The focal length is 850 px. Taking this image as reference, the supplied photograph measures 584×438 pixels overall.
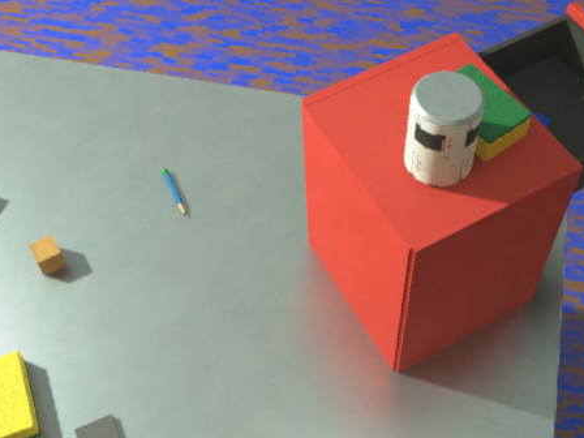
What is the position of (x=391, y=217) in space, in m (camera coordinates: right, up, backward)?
(0.106, 0.002, -0.897)

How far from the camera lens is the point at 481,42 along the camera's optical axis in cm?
250.6

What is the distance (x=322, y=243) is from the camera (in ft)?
3.857

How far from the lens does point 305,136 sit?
40.63 inches

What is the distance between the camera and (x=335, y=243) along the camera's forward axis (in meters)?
1.116

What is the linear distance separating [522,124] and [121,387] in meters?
0.618

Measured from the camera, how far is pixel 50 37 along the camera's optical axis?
2.593m

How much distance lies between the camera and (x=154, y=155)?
1350 mm

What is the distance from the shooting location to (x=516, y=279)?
3.565ft

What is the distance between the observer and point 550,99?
1.103m

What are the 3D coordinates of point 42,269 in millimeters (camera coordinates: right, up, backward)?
(-358, -72, -1222)

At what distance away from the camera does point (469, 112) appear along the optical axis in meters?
0.830

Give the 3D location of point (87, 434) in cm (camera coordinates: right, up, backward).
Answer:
(-26.0, -27.5, -109.1)
